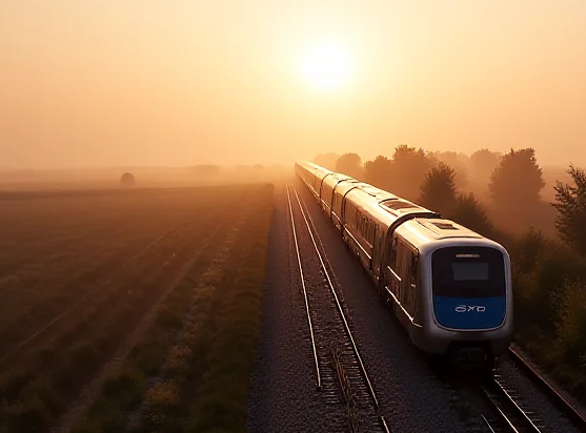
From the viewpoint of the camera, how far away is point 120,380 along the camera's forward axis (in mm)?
16458

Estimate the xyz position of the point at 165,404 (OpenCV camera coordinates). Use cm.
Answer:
(-327, 486, 1456)

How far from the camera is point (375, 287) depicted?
79.0 feet

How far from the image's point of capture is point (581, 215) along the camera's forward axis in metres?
30.5

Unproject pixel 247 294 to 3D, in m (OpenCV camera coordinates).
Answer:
(-1.90, 3.34, 23.72)

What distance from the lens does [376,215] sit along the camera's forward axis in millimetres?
22833

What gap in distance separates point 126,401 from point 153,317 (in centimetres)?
859

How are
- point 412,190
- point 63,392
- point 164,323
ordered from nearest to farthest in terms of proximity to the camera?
point 63,392 < point 164,323 < point 412,190

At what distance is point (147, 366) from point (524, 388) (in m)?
11.3

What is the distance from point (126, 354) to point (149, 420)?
6411mm

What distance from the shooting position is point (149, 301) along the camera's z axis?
87.3 ft

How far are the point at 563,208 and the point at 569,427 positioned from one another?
22.3m

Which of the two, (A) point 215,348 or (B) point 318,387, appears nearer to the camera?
(B) point 318,387

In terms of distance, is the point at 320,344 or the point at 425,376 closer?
the point at 425,376

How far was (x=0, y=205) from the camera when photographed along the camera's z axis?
242 feet

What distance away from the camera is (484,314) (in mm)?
14155

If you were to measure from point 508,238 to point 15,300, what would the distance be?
25833mm

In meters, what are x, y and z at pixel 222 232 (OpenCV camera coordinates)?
(-5.90, 1.39, 47.17)

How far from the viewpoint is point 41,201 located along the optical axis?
8143cm

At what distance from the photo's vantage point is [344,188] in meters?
37.3

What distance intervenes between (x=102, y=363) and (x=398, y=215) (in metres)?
11.6

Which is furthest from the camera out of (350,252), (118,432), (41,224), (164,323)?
(41,224)

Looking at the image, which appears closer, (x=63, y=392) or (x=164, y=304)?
(x=63, y=392)
